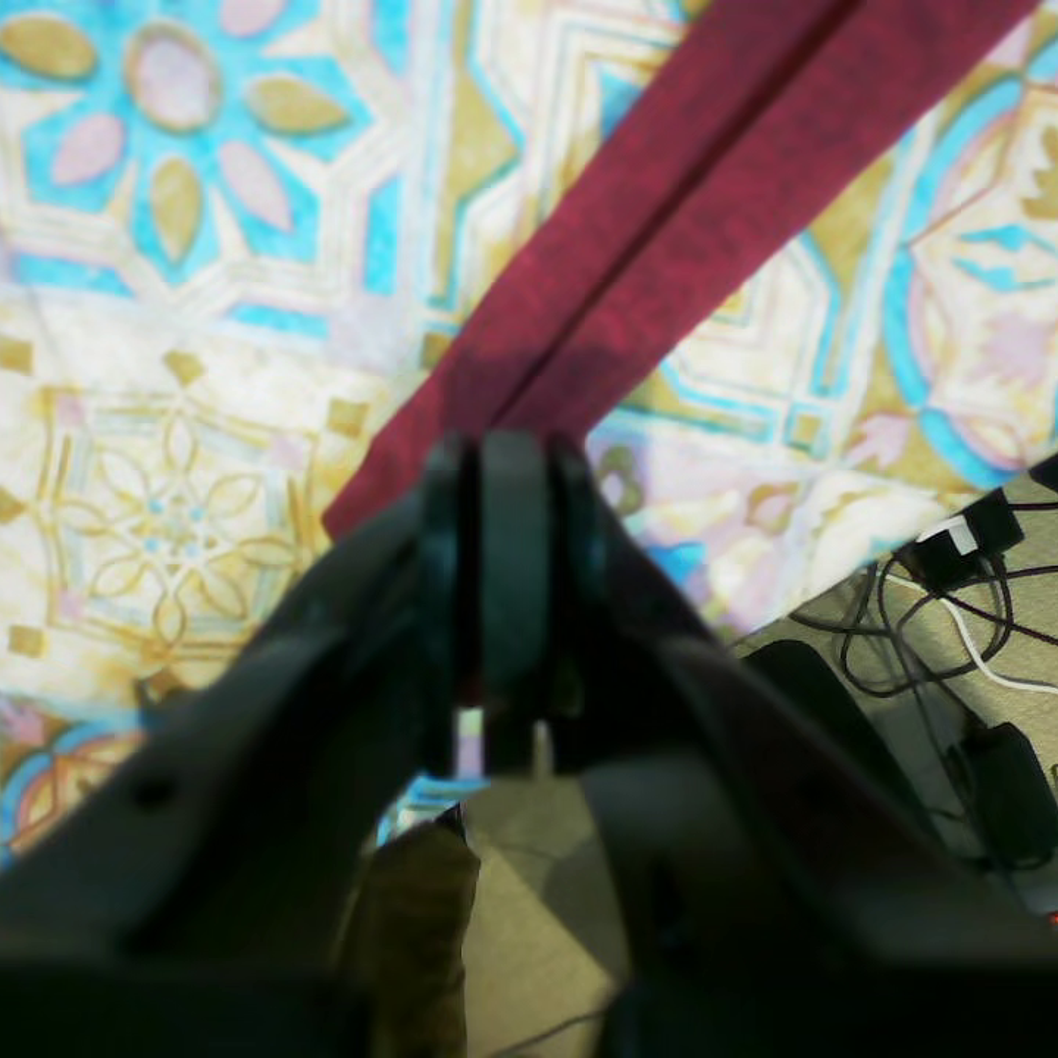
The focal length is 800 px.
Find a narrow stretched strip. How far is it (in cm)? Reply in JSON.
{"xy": [711, 193], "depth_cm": 14.0}
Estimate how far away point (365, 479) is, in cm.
16.5
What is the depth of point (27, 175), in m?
0.149
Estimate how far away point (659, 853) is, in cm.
7.8
